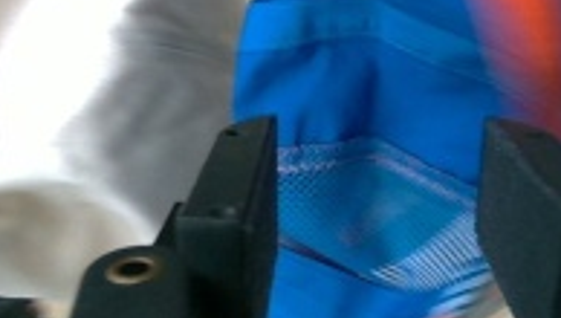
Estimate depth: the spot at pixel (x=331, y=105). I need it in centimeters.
16.1 cm
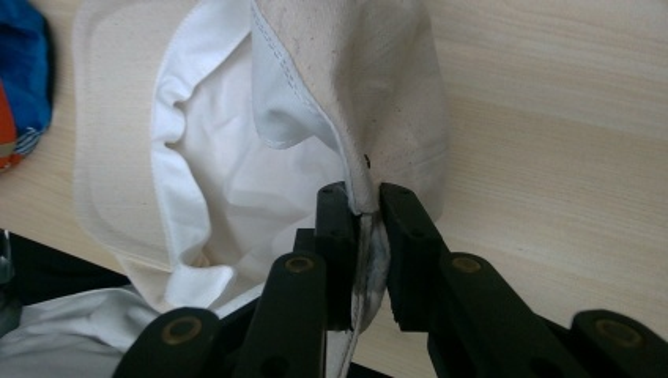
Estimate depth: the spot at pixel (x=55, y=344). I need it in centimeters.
35.7 cm
